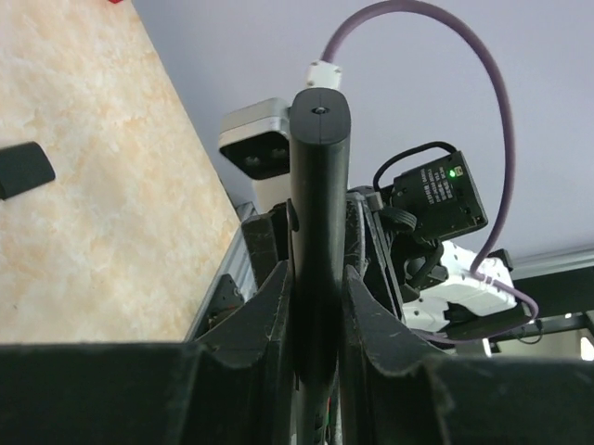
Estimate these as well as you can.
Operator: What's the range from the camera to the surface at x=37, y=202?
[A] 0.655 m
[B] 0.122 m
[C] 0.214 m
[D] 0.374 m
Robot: [D]
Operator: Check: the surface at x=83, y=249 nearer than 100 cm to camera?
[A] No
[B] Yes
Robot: [B]
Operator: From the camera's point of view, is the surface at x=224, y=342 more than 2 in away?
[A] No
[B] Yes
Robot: [B]
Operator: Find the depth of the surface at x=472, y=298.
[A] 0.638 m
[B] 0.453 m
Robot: [B]
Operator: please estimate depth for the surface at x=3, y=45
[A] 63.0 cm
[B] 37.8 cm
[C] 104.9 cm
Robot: [B]
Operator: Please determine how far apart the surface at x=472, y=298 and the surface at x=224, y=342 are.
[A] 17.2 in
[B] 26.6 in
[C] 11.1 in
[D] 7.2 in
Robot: [A]
